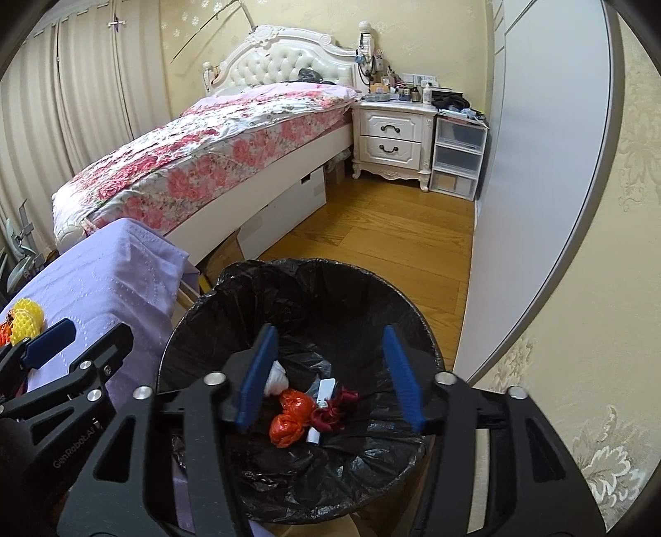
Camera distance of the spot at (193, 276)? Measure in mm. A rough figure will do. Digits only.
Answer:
485
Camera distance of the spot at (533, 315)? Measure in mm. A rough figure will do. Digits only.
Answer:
270
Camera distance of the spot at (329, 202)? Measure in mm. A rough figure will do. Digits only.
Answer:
1526
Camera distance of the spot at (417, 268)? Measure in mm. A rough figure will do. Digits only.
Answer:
1073
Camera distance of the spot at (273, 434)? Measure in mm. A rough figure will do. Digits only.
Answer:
237
